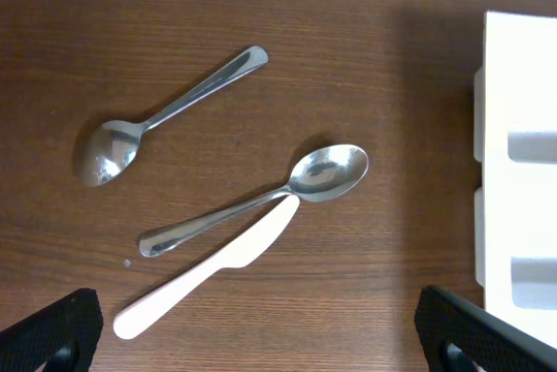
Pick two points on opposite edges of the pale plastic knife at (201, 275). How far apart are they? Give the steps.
Physical size: about 17.2 cm
Endpoints: (116, 334), (295, 211)
Apparent size = sqrt((295 - 116)^2 + (334 - 211)^2) = 217 px
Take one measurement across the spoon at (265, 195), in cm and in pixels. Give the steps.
Physical size: about 20.0 cm
Endpoints: (139, 243), (367, 158)
Apparent size = sqrt((367 - 139)^2 + (243 - 158)^2) = 243 px
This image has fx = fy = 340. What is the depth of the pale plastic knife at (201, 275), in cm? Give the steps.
Distance from the camera = focal length * physical size / apparent size = 340 * 17.2 / 217 = 26.9 cm
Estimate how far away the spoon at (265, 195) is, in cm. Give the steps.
Distance from the camera = focal length * physical size / apparent size = 340 * 20.0 / 243 = 28.0 cm
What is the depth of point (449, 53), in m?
0.299
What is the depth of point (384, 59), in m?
0.296
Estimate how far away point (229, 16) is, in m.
0.295
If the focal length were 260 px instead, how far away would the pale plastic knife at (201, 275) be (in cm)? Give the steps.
Distance from the camera = focal length * physical size / apparent size = 260 * 17.2 / 217 = 20.6 cm
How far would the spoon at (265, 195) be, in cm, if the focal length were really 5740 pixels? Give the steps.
Distance from the camera = focal length * physical size / apparent size = 5740 * 20.0 / 243 = 472.4 cm
